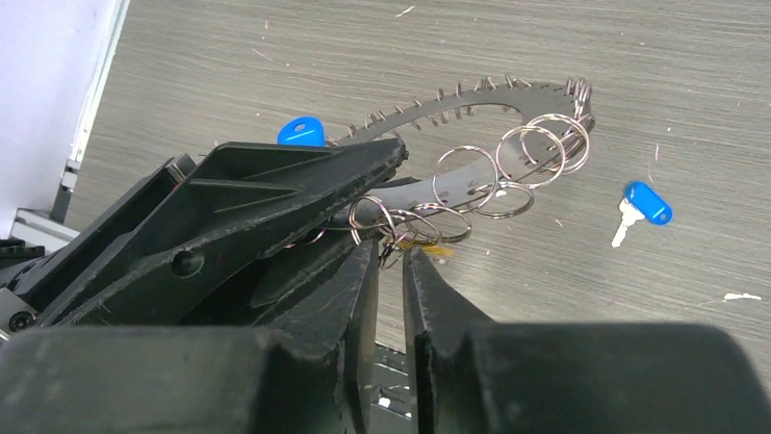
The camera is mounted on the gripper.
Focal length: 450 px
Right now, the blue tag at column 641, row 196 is 37 cm from the gripper tips.
